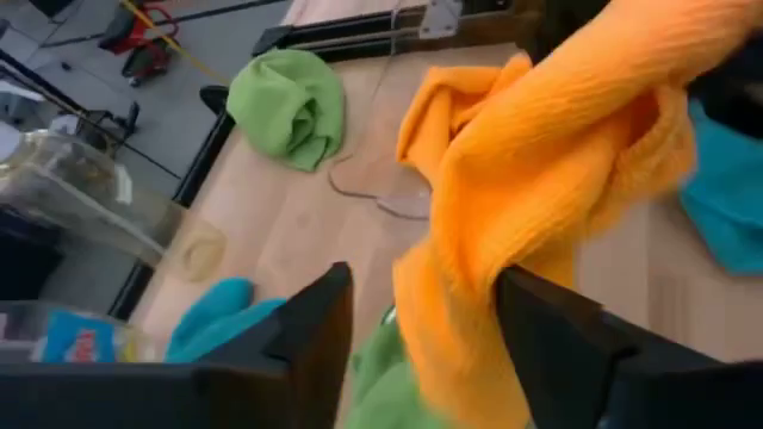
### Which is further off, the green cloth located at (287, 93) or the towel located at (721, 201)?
The green cloth is farther.

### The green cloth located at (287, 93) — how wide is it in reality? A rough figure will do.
That'd be about 6 in.

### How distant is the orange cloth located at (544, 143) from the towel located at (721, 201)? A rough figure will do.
Around 11 in, point to point.

